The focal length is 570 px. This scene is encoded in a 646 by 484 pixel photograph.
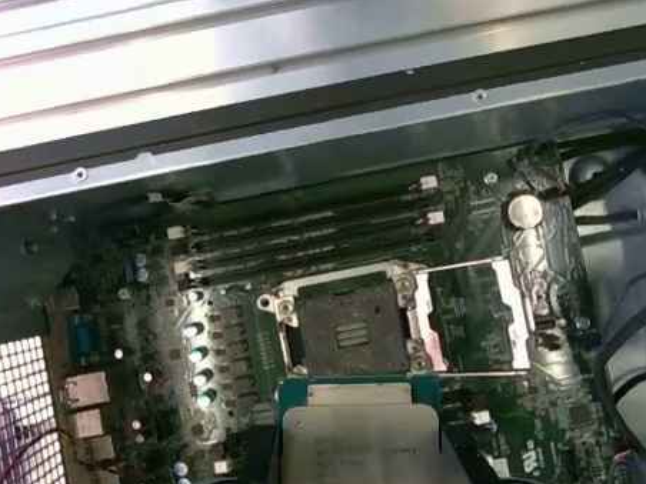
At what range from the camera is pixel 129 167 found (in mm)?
192

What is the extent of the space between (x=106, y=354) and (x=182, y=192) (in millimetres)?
110

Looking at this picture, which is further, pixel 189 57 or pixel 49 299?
pixel 189 57

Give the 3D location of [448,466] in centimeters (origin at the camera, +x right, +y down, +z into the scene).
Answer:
(3.1, 5.6, 14.3)

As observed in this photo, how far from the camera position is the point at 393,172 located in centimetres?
33.8

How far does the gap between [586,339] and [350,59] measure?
226 millimetres

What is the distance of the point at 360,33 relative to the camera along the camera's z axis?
36.9cm

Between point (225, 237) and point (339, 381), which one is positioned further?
point (225, 237)

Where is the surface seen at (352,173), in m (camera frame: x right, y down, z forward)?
(0.017, -0.040, 0.332)

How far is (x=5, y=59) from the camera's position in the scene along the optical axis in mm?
372

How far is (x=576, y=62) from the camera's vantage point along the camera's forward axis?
0.619 ft

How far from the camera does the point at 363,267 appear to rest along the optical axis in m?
0.334

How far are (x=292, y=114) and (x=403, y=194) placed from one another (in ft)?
0.515

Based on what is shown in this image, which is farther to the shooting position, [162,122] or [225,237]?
[225,237]

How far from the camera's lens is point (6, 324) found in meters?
0.272

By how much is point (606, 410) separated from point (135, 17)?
1.260 feet

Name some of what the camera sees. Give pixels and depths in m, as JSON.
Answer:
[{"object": "cpu", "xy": [356, 481], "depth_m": 0.154}]

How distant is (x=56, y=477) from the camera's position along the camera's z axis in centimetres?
29.1
